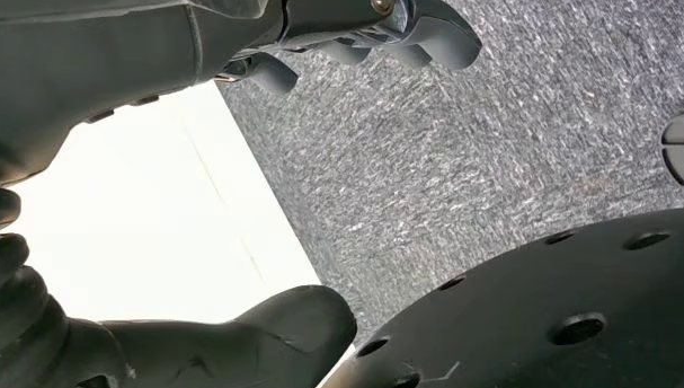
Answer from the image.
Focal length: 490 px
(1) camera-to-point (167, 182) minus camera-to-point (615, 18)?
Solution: 17.5 inches
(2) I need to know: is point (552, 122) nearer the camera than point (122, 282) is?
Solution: Yep
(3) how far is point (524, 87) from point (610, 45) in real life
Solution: 4.4 inches
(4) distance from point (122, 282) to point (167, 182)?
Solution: 8.5 inches
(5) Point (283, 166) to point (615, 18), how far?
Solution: 26.5 inches
